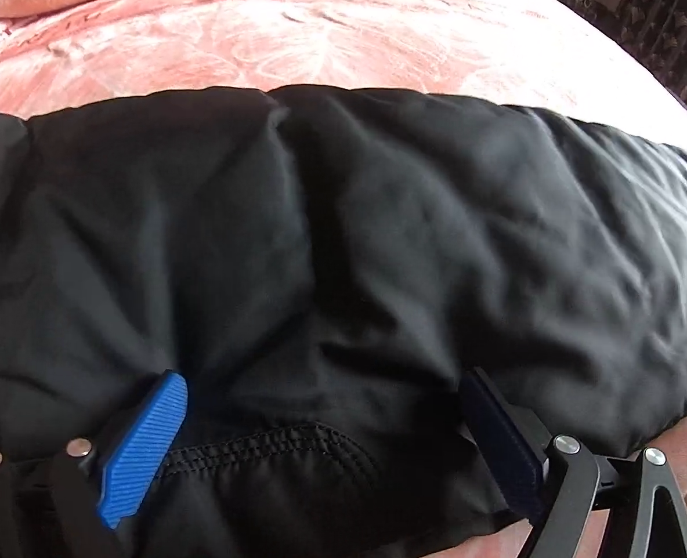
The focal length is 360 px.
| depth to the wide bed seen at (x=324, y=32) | 251 millimeters |
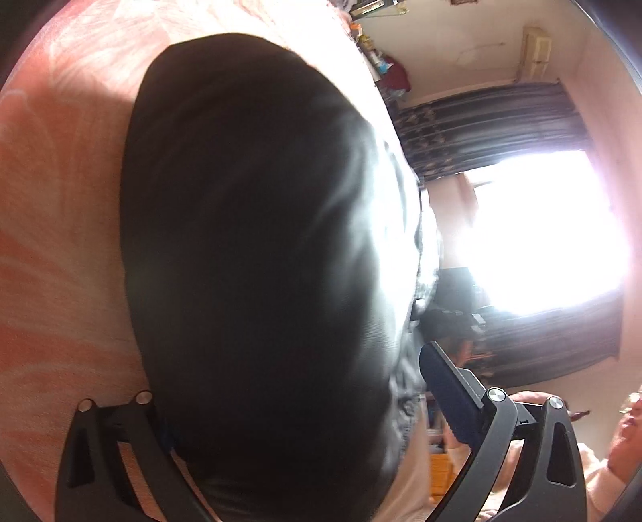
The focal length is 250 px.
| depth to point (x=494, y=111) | 1601 millimeters |
